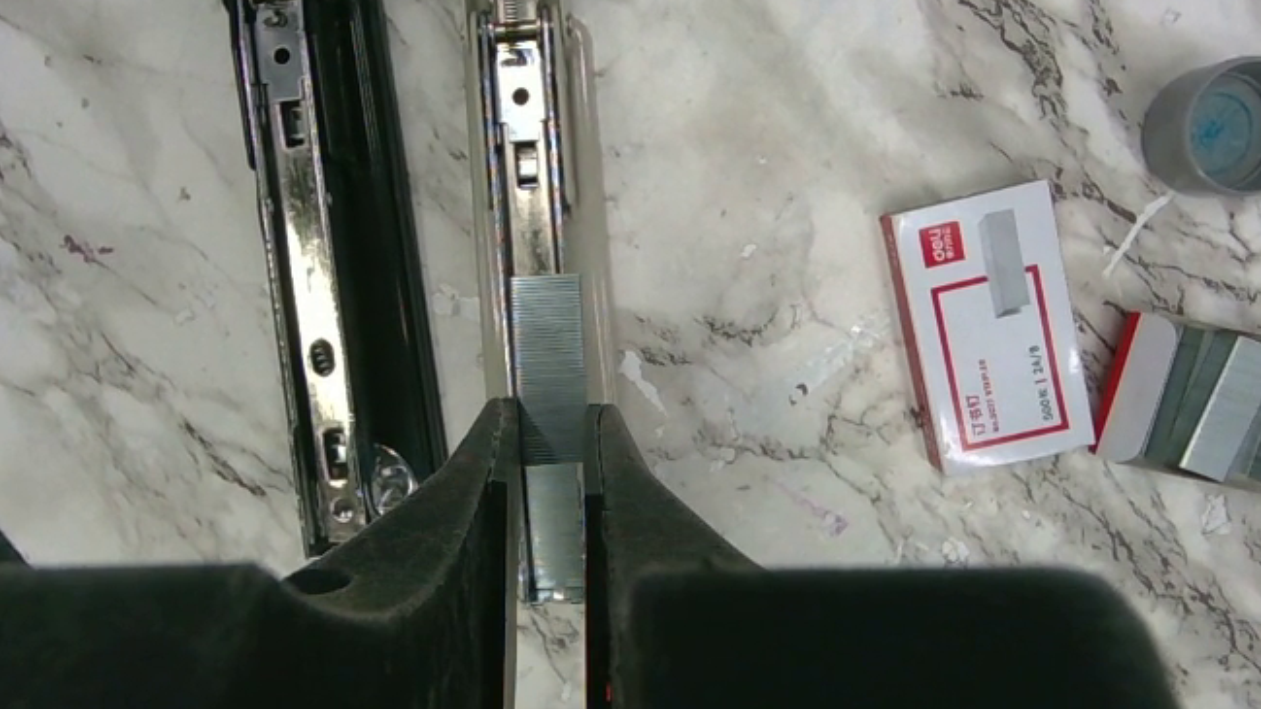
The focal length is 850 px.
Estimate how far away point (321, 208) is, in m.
0.198
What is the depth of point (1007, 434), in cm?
21.2
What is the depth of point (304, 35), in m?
0.193
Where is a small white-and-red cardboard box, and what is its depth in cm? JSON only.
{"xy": [988, 317], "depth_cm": 20.9}
